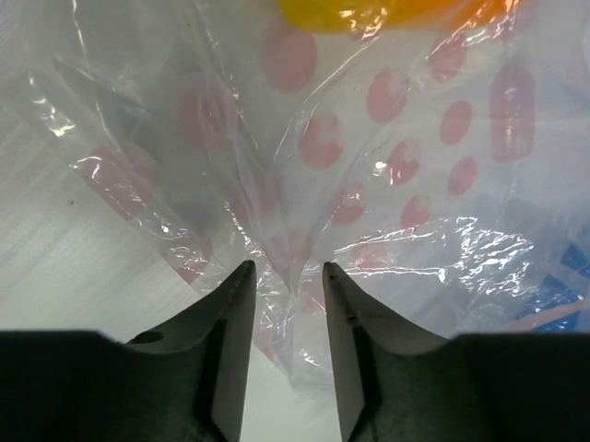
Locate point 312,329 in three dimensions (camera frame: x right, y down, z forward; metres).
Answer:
(0.010, 0.066, 0.225)

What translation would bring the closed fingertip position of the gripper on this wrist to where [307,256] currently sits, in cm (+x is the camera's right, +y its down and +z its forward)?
(0.8, -0.2, 4.5)

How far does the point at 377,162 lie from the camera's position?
187mm

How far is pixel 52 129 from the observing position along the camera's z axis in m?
0.113

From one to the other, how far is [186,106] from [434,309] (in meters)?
0.251

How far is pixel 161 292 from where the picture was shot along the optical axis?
160mm

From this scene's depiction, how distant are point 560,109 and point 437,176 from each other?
115mm

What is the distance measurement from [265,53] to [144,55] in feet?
0.141

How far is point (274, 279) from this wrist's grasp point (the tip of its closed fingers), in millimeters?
43

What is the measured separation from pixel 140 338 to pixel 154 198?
0.262ft

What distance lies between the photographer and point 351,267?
21.6cm

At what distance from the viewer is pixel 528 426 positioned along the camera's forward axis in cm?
2.9

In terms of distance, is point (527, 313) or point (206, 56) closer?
point (206, 56)

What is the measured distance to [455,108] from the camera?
197 millimetres

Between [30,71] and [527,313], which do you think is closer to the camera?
[30,71]

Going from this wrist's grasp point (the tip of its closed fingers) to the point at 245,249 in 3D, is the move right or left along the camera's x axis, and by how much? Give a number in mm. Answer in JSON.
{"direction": "left", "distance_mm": 22}

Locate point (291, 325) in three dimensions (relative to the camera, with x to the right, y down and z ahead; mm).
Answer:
(-3, 60, 213)

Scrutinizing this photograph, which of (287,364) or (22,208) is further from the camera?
(287,364)

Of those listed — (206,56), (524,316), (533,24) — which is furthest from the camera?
(524,316)

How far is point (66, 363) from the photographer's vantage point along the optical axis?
32 millimetres

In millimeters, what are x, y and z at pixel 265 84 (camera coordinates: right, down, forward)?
(-12, -55, 140)

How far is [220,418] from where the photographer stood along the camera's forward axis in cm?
7.9

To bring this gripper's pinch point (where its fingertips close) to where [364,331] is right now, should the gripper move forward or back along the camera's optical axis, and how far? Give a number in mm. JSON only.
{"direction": "back", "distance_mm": 71}

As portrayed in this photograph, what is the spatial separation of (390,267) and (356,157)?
89mm

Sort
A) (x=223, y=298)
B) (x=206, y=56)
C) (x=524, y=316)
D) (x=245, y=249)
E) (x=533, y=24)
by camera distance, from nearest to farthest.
1. (x=223, y=298)
2. (x=206, y=56)
3. (x=245, y=249)
4. (x=533, y=24)
5. (x=524, y=316)

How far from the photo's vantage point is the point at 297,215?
0.583ft

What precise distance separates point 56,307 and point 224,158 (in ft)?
0.290
